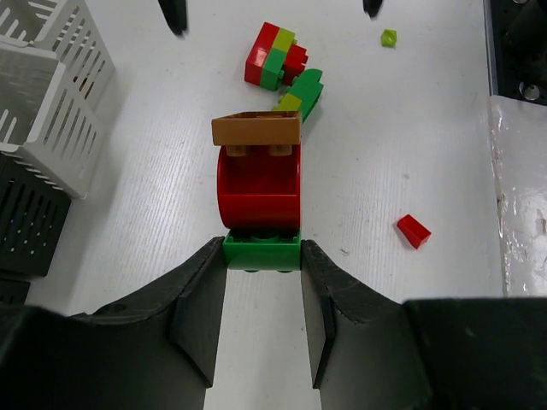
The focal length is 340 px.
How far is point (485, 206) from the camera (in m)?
0.390
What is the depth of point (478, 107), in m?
0.434
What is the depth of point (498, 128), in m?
0.424
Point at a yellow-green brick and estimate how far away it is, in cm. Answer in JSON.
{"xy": [284, 40], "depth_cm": 38.0}
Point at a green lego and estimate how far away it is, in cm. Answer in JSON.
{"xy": [259, 249], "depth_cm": 13.3}
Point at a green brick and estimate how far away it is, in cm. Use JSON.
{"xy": [272, 73], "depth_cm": 36.7}
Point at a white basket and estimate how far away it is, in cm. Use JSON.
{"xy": [52, 132], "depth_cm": 25.0}
